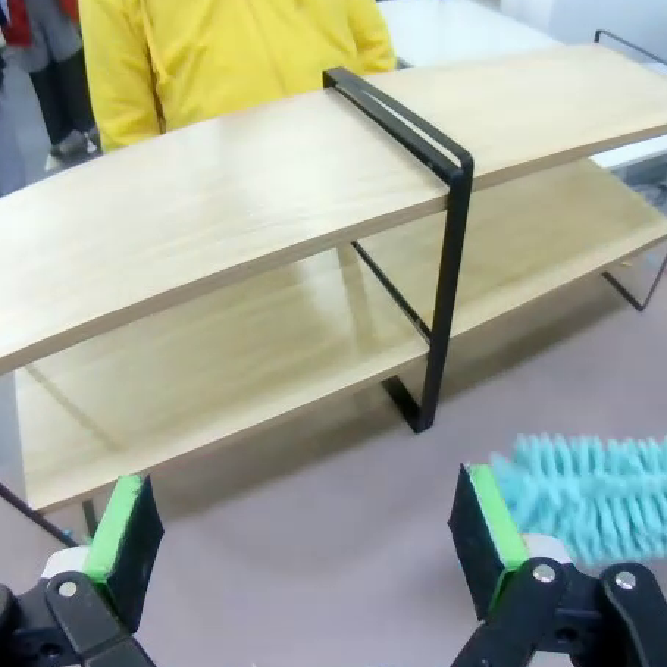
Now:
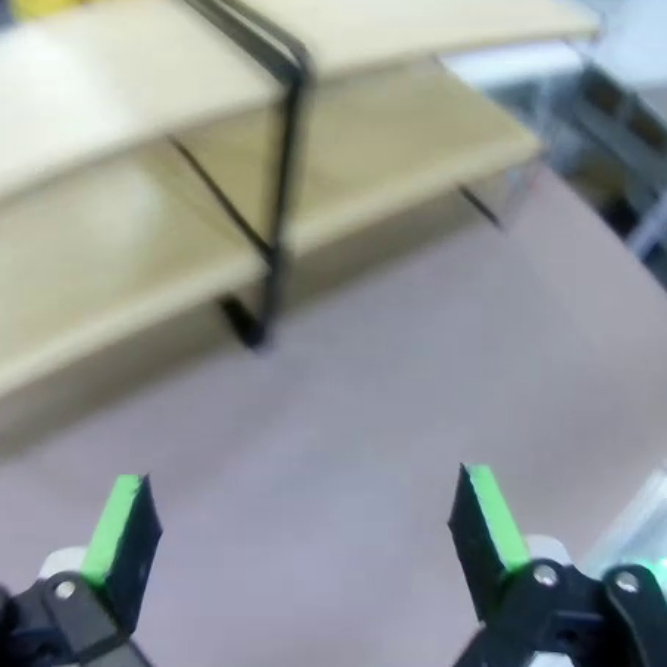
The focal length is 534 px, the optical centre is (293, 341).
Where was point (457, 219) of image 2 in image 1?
[601, 304]
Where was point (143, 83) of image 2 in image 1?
[331, 186]
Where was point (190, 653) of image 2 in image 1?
out of view
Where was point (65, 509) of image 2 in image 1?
[228, 566]
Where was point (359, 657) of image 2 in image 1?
out of view
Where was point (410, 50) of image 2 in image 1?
[557, 152]
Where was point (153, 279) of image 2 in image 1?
[330, 361]
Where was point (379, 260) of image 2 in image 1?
[531, 345]
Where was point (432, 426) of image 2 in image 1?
hidden
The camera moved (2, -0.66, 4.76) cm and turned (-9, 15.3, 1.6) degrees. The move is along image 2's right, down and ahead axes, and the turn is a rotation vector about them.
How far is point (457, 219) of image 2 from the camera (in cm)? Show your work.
Same point in image 1: (601, 304)
Lens distortion: too large to triangulate
Depth by eye ≈ 72.7 cm
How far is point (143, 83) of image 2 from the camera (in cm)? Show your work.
Same point in image 1: (331, 186)
Lens distortion: too large to triangulate
Depth by eye ≈ 29.5 cm
